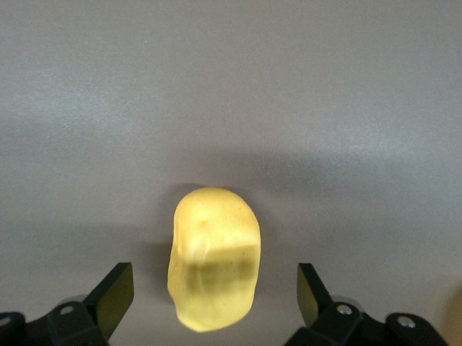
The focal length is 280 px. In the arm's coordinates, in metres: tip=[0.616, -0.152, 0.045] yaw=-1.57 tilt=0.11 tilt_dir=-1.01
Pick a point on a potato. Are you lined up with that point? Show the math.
Potato: pixel (214, 268)
Spot straight below the gripper: (215, 281)
Gap right in the image ≈ -0.001 m
Gap up in the image ≈ 0.012 m
Image right, in the arm's axes = (cos(yaw), sin(yaw)) = (cos(-1.57), sin(-1.57)) = (0.001, -1.000)
Image up, in the arm's axes = (-sin(yaw), cos(yaw)) = (1.000, 0.001)
Move = gap right × image right + gap up × image up = -0.001 × (0.001, -1.000) + 0.012 × (1.000, 0.001) = (0.012, 0.001) m
New position = tip + move = (0.616, -0.152) + (0.012, 0.001) = (0.628, -0.151) m
Distance to move = √(0.012² + 0.001²) = 0.012 m
Lined up (within 0.02 m)? 0.012 < 0.02, so yes
